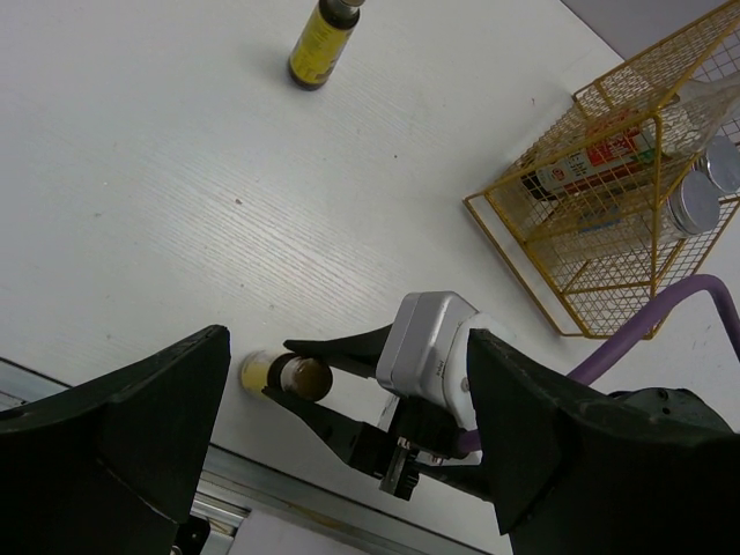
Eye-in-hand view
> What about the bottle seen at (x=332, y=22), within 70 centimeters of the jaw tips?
Yes
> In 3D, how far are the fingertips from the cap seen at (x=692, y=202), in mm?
401 millimeters
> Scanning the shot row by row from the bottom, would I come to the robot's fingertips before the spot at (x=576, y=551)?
No
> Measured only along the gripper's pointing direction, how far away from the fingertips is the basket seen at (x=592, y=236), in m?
0.246 meters
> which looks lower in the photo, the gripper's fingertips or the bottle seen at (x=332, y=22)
The gripper's fingertips
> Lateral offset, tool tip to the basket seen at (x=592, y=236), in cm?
Right: 23.8 centimeters
